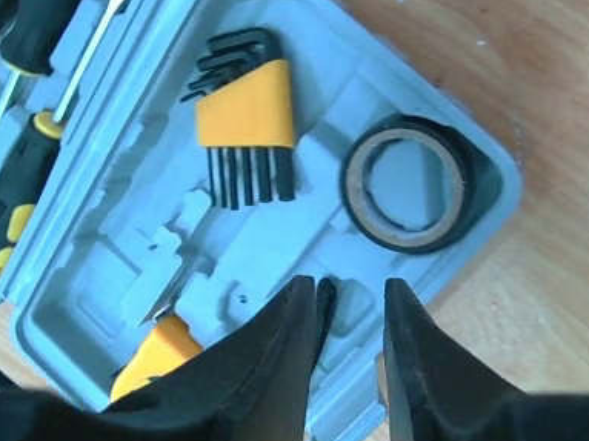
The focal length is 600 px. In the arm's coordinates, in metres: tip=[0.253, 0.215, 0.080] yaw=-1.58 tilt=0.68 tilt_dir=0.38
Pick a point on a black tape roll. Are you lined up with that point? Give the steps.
Black tape roll: pixel (409, 180)
Where the gripper would land if lowered vertically: (399, 239)
Error right in the picture ≈ 0.002 m
Error up in the picture ≈ 0.019 m
Picture right, in the arm's axes = (cos(yaw), sin(yaw)) = (cos(-1.58), sin(-1.58)) = (-0.009, -1.000)
Picture up, in the arm's axes = (-sin(yaw), cos(yaw)) = (1.000, -0.009)
Move = error right × picture right + error up × picture up = 0.002 × (-0.009, -1.000) + 0.019 × (1.000, -0.009) = (0.019, -0.002) m
Goal = tip + move = (0.253, 0.215) + (0.019, -0.002) = (0.272, 0.213) m
Length of the move = √(0.019² + (-0.002)²) = 0.019 m
Lined up (within 0.02 m)? 0.019 < 0.02, so yes
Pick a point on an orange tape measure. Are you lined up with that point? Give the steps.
Orange tape measure: pixel (160, 354)
Where the gripper would land if lowered vertically: (399, 239)
Error right in the picture ≈ -0.094 m
Error up in the picture ≈ -0.052 m
Picture right, in the arm's axes = (cos(yaw), sin(yaw)) = (cos(-1.58), sin(-1.58)) = (-0.009, -1.000)
Picture up, in the arm's axes = (-sin(yaw), cos(yaw)) = (1.000, -0.009)
Move = error right × picture right + error up × picture up = -0.094 × (-0.009, -1.000) + (-0.052) × (1.000, -0.009) = (-0.051, 0.094) m
Goal = tip + move = (0.253, 0.215) + (-0.051, 0.094) = (0.202, 0.309) m
Length of the move = √((-0.051)² + 0.094²) = 0.107 m
Lined up (within 0.02 m)? 0.107 ≥ 0.02, so no
